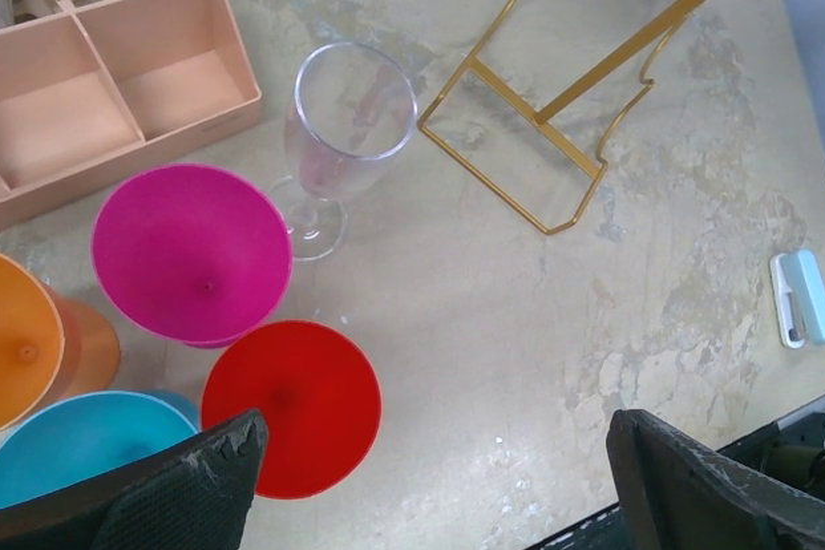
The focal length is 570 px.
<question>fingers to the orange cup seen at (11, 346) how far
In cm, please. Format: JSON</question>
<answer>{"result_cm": 30.2}</answer>
